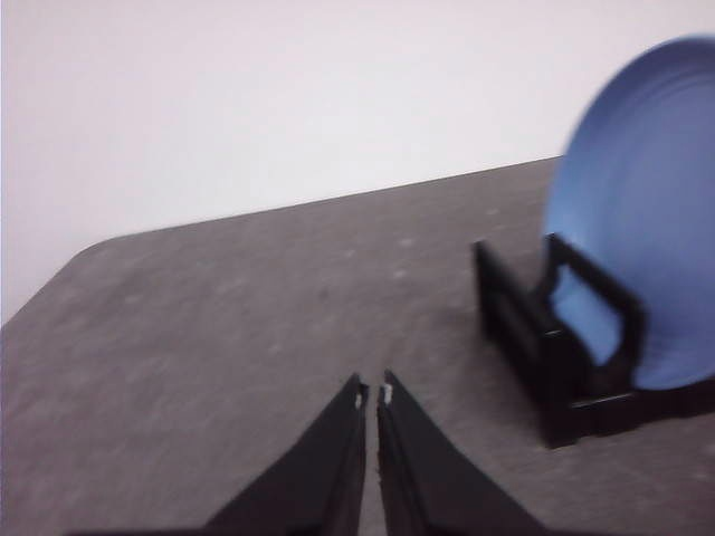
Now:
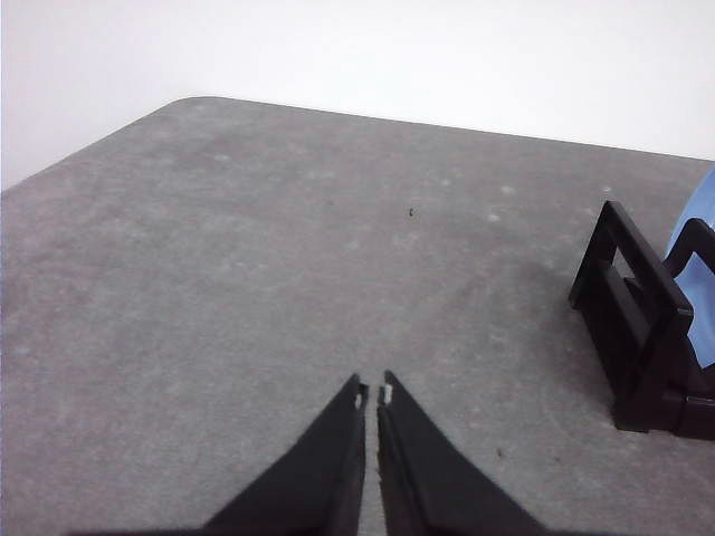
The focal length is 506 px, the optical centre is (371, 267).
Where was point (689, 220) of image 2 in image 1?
[546, 238]
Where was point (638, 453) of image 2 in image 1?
[573, 467]
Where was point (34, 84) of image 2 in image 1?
out of view
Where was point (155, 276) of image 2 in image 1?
[88, 450]
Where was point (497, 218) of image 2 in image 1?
[403, 273]
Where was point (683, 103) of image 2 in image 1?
[533, 115]
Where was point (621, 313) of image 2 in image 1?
[518, 339]
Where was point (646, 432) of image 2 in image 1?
[574, 443]
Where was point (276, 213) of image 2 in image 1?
[196, 340]
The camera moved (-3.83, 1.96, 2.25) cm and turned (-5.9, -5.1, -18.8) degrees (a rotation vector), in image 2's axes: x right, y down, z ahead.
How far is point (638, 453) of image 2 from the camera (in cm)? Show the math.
In image 1: (573, 467)
Lens distortion: small
Without the rotation = (573, 467) rotated by (5.9, 5.1, 18.8) degrees = (549, 476)
Parallax in x = 549 - 638 = -89 px
Pixels from centre = 549 - 371 = 178 px
Depth = (focal length × move right - pixels from centre × move ahead) / parallax = (506 × (-3.83) - 178 × 2.25) / (-89) = (-1937.98 - 400.5) / (-89) = -2338.48 / (-89) = 26.3 cm
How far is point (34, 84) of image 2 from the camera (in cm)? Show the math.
In image 1: out of view, so can't triangulate
Depth ≈ 77.6 cm
